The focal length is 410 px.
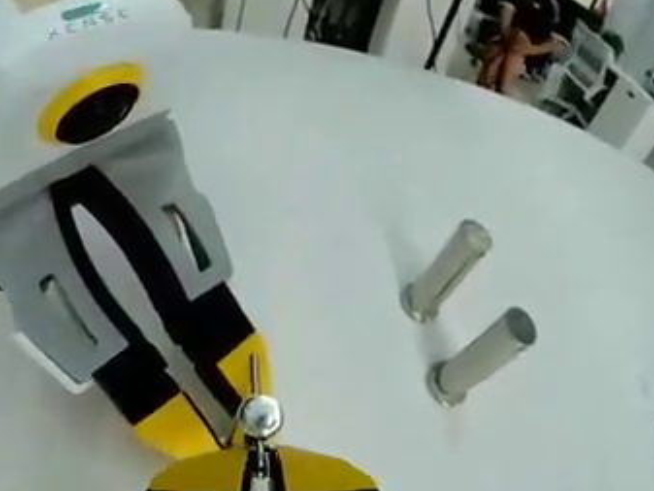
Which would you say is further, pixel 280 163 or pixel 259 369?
pixel 280 163

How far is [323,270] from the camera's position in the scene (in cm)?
23.4

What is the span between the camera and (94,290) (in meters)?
0.11

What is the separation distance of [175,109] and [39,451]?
0.854 ft

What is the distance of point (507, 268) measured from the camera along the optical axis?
11.47 inches

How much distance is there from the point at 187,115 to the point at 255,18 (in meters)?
1.88

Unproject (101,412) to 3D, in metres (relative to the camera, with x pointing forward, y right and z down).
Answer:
(0.145, -0.093, 0.071)

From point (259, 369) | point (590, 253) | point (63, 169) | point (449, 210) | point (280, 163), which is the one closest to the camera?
point (63, 169)

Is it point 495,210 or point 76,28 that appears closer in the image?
point 76,28

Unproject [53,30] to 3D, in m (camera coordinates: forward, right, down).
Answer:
(0.056, -0.048, -0.041)

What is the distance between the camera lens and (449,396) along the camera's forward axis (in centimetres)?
19.9

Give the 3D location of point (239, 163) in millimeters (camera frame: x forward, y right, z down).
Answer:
(272, -58, -56)

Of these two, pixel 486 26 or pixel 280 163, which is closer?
pixel 280 163

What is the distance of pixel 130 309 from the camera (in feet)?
0.59

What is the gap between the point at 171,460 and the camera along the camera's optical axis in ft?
0.47

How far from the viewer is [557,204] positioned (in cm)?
39.3

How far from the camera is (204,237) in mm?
140

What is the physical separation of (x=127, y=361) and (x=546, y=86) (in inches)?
109.38

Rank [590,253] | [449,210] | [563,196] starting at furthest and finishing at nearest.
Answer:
[563,196] → [590,253] → [449,210]

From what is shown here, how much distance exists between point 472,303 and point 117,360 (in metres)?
0.21

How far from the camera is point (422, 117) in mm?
407

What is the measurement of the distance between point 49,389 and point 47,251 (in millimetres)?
82

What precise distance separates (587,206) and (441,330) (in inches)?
12.97
